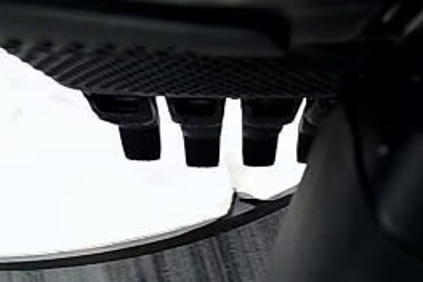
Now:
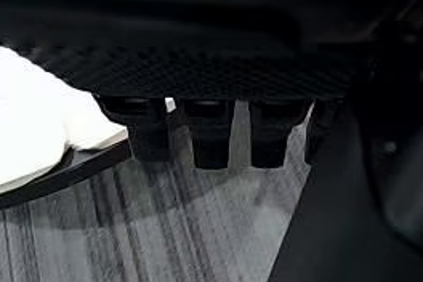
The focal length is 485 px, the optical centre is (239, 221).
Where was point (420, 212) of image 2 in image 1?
on the gripper
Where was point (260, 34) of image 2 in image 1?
on the gripper
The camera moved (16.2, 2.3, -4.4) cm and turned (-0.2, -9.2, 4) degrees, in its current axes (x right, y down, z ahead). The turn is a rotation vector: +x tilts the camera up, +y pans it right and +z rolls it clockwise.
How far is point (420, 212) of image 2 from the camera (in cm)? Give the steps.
Match in image 1: it moves with the camera, so can't triangulate
Depth by eye ~ 4.6 cm
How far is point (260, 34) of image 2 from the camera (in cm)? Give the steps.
Match in image 1: it moves with the camera, so can't triangulate
Depth by eye ~ 5.7 cm
